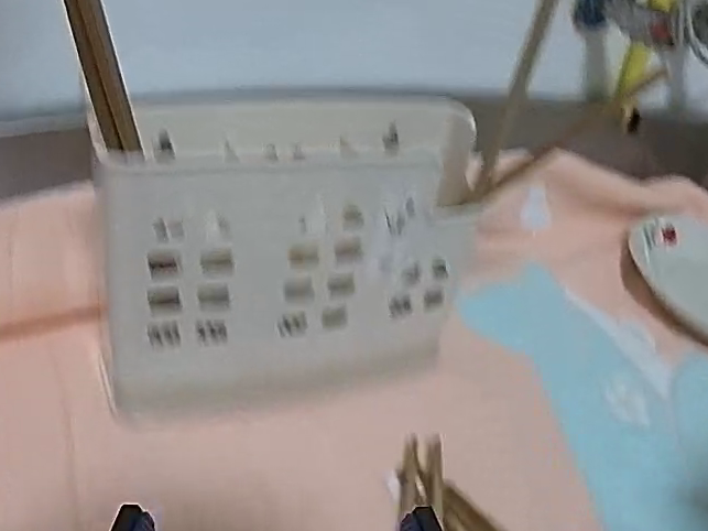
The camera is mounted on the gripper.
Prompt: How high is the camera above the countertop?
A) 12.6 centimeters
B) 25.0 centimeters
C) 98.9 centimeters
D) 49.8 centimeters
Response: B) 25.0 centimeters

